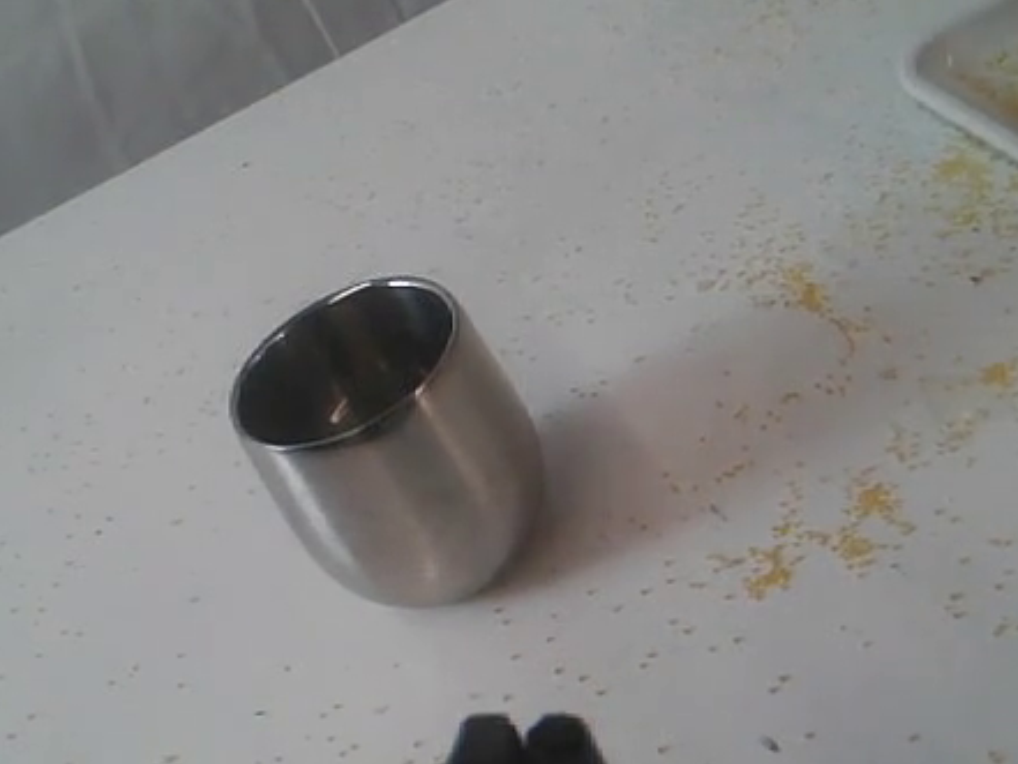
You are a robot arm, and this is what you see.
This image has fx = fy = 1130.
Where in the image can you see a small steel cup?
[388, 444]
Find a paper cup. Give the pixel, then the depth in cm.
The camera can't see the paper cup from here.
